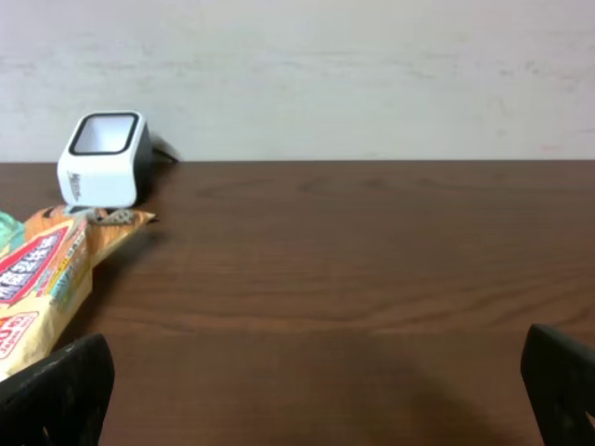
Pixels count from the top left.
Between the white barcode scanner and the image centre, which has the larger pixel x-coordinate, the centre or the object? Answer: the centre
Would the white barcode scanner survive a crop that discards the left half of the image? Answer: no
